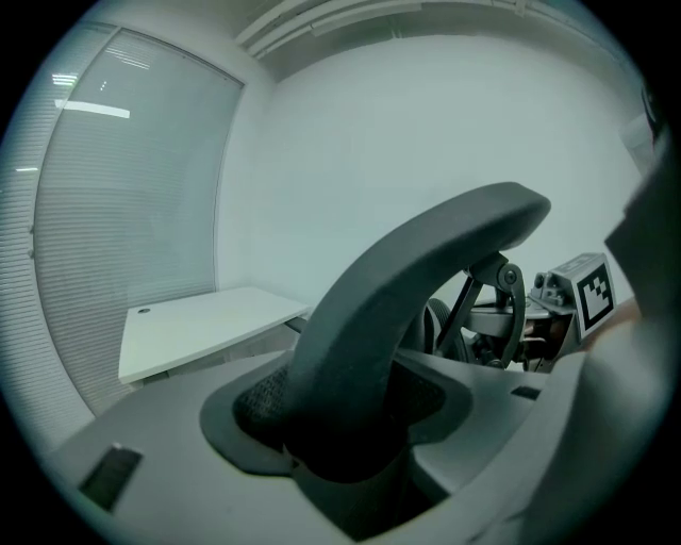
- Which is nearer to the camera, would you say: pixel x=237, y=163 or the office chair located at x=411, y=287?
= office chair located at x=411, y=287
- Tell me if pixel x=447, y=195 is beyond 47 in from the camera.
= no
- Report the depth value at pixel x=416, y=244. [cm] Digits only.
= 6
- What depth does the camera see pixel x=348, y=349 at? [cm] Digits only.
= 7
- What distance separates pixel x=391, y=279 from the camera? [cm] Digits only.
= 6
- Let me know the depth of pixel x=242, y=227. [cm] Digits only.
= 105
